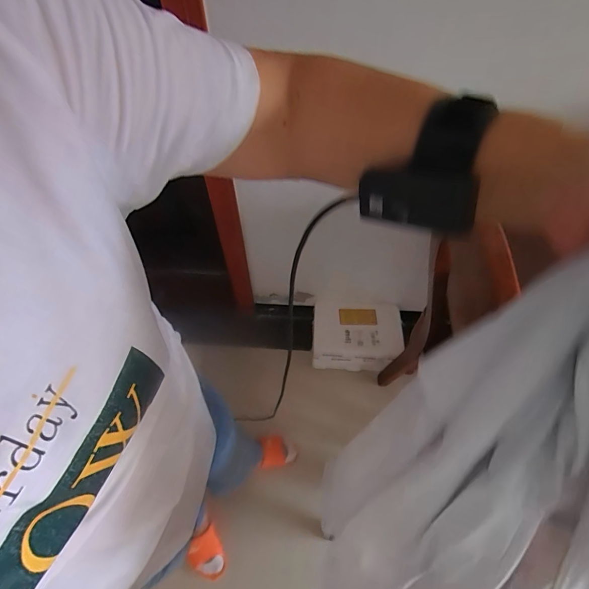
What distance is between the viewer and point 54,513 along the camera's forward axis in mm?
191

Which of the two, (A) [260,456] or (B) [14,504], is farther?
(A) [260,456]

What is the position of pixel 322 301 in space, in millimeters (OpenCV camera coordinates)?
(108, 26, 1404)

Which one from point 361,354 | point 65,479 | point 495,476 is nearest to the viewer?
point 65,479

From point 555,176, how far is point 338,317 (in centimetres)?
118.3

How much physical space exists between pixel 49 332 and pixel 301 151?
20.6 centimetres

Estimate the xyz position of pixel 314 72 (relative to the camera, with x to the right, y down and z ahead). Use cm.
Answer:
(1.5, -15.9, 26.1)

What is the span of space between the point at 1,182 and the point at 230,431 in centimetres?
59.2

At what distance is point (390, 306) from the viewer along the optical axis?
54.18 inches

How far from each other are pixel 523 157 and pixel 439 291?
0.572 m

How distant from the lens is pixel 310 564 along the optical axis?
1.083 meters

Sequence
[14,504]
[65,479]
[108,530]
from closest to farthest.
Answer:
[14,504] < [65,479] < [108,530]

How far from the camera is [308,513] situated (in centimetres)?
115.1

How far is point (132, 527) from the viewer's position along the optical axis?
0.291 m

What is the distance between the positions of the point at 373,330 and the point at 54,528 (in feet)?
3.917

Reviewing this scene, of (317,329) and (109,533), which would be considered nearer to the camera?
(109,533)

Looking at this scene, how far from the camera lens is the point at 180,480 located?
1.116 ft

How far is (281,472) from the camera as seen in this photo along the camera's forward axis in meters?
1.216

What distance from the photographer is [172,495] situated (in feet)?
1.079

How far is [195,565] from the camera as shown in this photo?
1.015 metres

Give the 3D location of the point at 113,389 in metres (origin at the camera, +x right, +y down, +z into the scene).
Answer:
(-0.101, 0.053, 0.203)

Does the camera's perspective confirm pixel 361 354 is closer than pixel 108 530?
No

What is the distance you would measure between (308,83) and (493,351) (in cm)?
21.6
